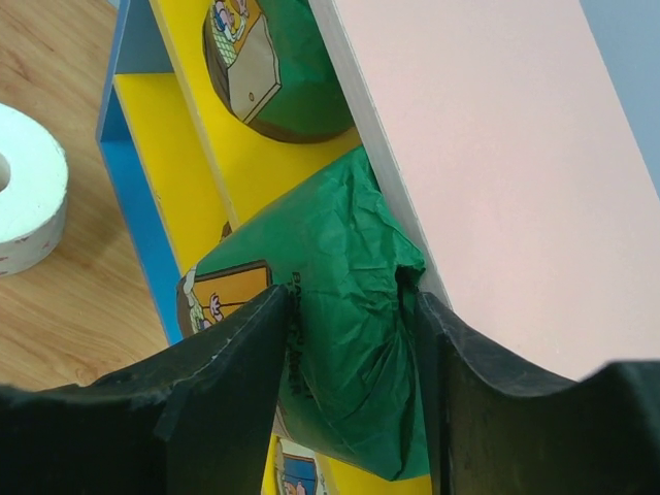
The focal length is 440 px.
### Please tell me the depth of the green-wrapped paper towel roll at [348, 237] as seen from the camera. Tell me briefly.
Depth: 141 millimetres.

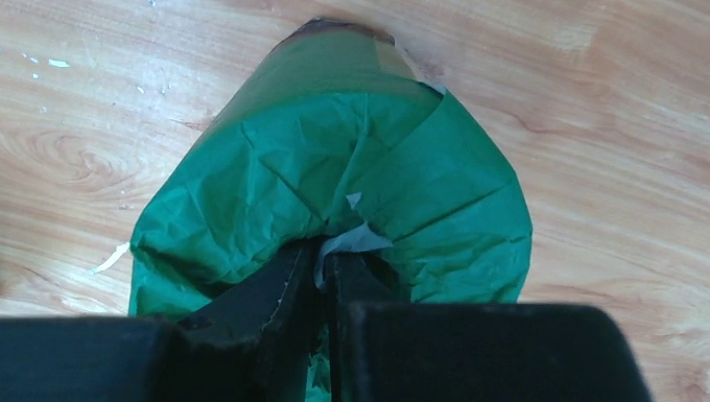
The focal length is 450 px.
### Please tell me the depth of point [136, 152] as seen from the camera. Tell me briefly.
Depth: 221 millimetres.

